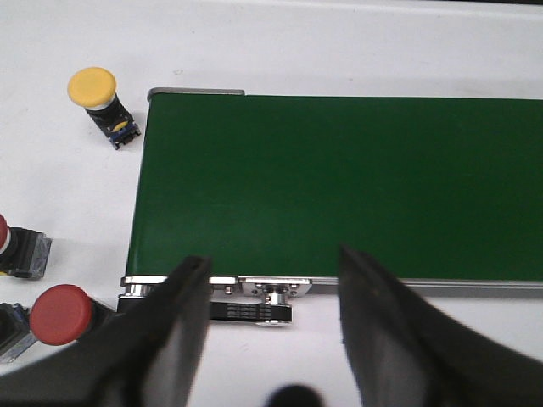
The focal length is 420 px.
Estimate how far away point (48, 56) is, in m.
0.442
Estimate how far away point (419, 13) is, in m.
0.470
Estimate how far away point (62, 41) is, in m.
0.449
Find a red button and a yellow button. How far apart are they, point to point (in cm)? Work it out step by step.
Red button: pixel (61, 314), depth ≈ 27.0 cm
Yellow button: pixel (91, 88), depth ≈ 33.7 cm
Difference in the image plane ≈ 16.1 cm
Depth difference = 33.7 − 27.0 = 6.7 cm
Distance = √(difference in the image plane² + depth difference²) = √(16.1² + 6.7²) = 17.4 cm
